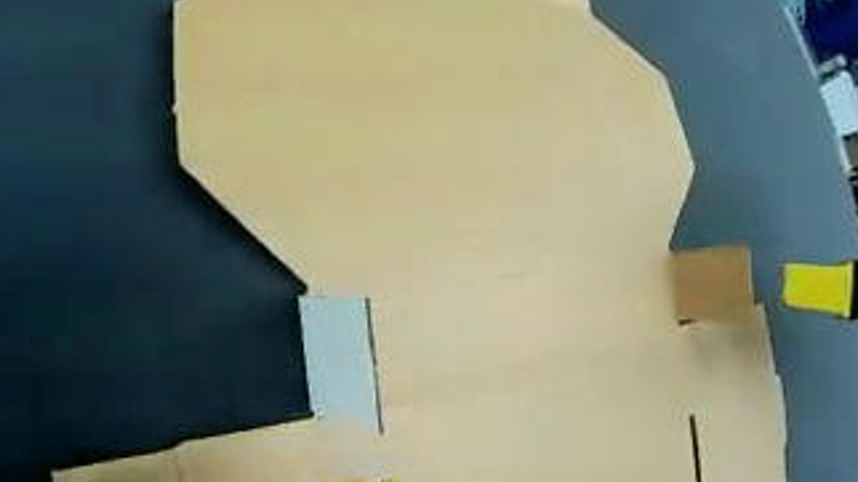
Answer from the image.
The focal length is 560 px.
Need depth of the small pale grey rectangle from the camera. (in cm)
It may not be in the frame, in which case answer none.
17.3 centimetres.
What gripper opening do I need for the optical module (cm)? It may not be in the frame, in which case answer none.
none
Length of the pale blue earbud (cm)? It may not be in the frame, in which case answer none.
none
